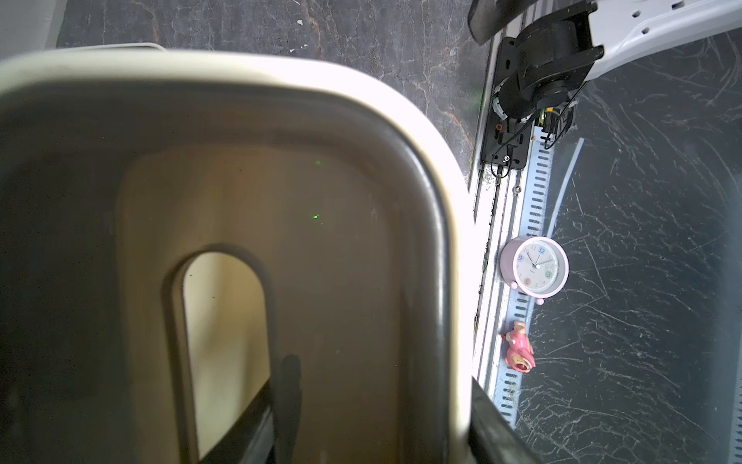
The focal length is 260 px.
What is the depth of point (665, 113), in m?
0.439
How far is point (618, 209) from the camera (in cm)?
42.8
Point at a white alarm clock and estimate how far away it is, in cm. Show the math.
Position in the image: (534, 263)
Edges: (519, 290), (551, 239)
Size in the image = sqrt((551 - 519)^2 + (290 - 239)^2) = 60 px
Actual size: about 8.6 cm
Distance from the camera = focal length * actual size / size in the image = 260 * 8.6 / 60 = 37.3 cm
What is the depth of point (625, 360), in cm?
41.3
